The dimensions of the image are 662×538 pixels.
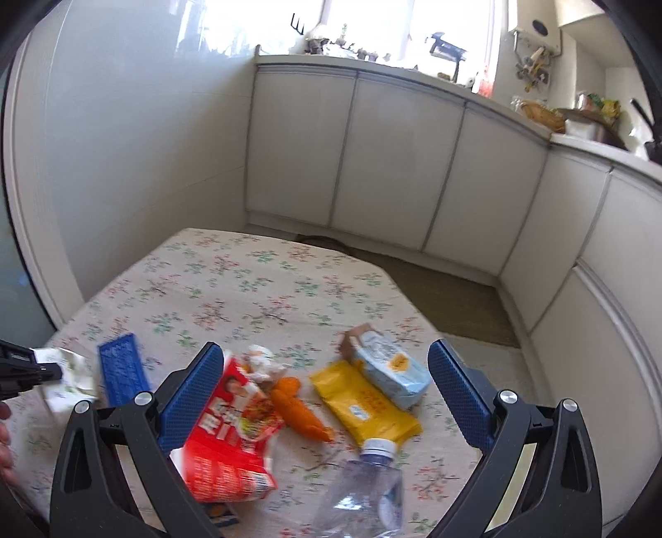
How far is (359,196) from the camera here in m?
0.956

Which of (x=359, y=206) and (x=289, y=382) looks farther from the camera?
(x=359, y=206)

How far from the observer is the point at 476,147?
2.401ft

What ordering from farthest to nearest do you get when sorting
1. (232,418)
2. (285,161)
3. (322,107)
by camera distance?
(285,161)
(322,107)
(232,418)

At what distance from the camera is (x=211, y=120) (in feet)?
2.166

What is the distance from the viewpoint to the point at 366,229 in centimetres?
102.7

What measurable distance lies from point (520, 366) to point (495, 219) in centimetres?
57.7

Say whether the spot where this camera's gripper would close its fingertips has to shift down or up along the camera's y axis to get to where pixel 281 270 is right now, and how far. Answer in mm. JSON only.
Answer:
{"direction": "up", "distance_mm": 43}

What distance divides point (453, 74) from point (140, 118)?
1.313 metres

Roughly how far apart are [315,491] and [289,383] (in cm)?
12.2

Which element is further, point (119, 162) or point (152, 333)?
point (119, 162)

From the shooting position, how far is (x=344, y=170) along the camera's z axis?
2.991 feet

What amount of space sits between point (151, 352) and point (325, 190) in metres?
0.862

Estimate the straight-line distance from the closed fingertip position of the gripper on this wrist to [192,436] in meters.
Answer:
0.136

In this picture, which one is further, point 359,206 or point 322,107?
point 359,206

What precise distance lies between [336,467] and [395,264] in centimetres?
92.8

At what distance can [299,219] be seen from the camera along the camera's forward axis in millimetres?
1076

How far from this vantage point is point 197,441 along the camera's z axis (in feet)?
0.480

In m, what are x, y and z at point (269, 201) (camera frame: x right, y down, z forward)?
(-0.244, -0.319, 1.060)

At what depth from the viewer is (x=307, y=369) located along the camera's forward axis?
298 mm

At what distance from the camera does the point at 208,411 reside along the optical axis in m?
0.172

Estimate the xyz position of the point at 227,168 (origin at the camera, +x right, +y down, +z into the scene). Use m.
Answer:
(-0.373, -0.403, 0.859)

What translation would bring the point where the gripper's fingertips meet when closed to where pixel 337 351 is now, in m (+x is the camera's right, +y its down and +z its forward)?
(0.015, 0.065, 0.200)

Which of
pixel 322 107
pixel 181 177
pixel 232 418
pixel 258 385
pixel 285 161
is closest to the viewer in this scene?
pixel 232 418

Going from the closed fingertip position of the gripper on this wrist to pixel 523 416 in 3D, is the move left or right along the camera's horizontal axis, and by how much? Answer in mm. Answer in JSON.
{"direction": "right", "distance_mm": 58}

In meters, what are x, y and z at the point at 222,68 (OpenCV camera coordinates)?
(-0.336, -0.671, 0.574)

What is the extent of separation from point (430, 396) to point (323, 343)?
0.162 m
